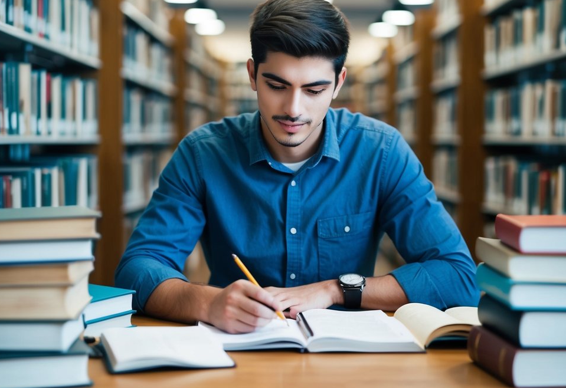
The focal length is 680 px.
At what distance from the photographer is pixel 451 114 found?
4980mm

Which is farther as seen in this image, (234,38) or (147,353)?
(234,38)

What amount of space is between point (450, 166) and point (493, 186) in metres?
1.04

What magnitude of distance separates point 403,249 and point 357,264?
0.15 meters

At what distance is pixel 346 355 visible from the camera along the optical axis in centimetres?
113

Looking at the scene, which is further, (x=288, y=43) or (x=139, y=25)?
(x=139, y=25)

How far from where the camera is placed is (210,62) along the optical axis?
962cm

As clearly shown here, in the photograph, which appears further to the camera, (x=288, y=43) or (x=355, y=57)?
(x=355, y=57)

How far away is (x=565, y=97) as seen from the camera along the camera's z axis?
10.1 feet

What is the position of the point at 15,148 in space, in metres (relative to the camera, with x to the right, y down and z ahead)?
(-1.22, -0.21, 3.11)

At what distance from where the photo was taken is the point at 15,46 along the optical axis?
2.88 m

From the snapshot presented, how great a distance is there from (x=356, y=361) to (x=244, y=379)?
196mm

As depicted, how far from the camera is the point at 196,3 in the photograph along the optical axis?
641 cm

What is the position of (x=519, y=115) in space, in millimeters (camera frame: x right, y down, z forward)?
(1288, -426, 3672)

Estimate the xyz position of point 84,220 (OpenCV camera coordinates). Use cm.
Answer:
(-28, 4, 98)

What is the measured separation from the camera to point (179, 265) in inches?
66.3

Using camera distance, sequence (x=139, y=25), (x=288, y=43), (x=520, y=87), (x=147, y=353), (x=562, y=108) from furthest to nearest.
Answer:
(x=139, y=25), (x=520, y=87), (x=562, y=108), (x=288, y=43), (x=147, y=353)

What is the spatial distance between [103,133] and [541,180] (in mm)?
2273

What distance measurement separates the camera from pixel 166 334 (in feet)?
3.76

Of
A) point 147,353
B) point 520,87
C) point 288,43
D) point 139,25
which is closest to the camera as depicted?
point 147,353

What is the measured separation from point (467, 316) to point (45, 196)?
1.99m

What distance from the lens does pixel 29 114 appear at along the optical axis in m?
2.64

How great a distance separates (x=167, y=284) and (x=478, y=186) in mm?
3321
